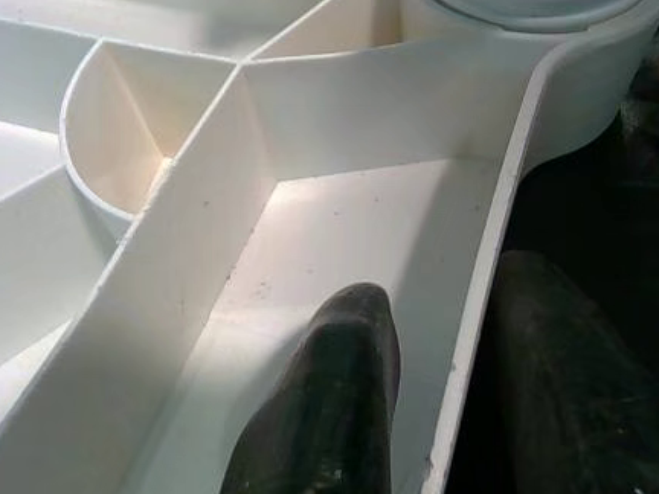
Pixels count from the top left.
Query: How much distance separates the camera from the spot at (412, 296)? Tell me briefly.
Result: Estimated at 126 mm.
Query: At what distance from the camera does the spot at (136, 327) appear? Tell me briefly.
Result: Depth: 114 mm.
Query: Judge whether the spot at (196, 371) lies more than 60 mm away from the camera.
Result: yes
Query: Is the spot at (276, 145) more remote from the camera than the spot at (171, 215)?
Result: yes
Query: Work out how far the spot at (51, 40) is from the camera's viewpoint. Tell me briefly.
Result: Its depth is about 147 mm.
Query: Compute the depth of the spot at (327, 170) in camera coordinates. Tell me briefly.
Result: Estimated at 149 mm.
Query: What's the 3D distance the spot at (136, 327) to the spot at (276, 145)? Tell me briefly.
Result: Just about 53 mm.
